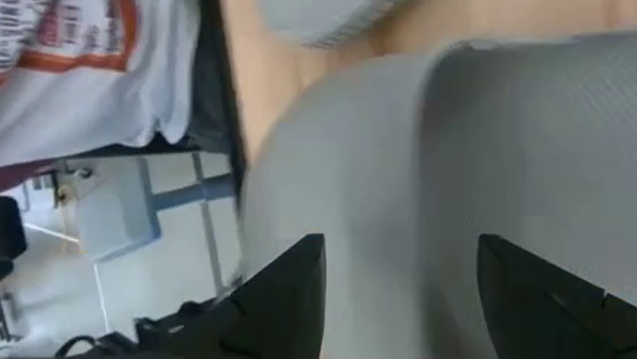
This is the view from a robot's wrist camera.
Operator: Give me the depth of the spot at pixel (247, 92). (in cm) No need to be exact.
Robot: approximately 24 cm
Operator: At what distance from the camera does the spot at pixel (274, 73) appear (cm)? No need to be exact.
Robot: approximately 23 cm
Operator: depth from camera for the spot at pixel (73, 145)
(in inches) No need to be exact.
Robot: approximately 25 in
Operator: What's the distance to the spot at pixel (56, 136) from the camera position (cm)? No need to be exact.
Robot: approximately 61 cm
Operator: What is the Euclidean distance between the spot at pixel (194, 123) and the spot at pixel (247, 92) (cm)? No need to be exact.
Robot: approximately 46 cm
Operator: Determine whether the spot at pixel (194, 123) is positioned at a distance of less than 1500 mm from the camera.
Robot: yep
